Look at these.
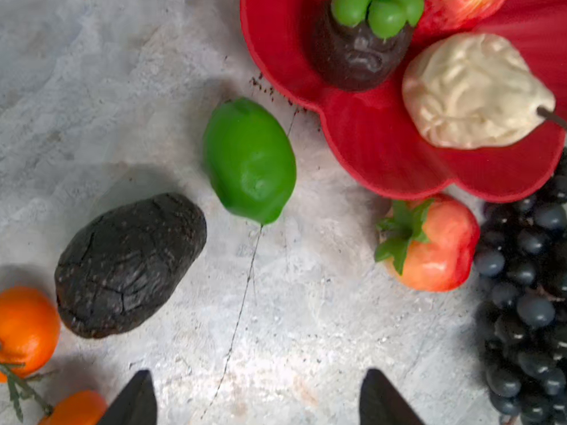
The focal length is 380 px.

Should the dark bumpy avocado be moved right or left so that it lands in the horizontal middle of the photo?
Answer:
Right.
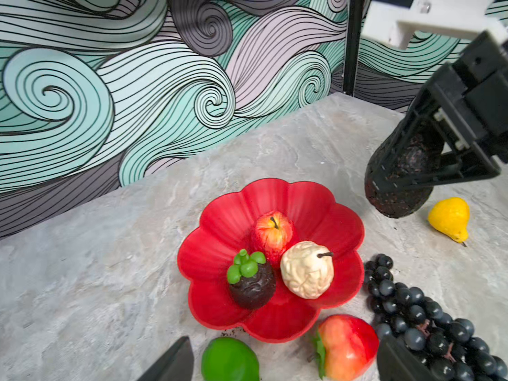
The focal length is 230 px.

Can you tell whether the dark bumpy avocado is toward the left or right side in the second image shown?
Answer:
Right.
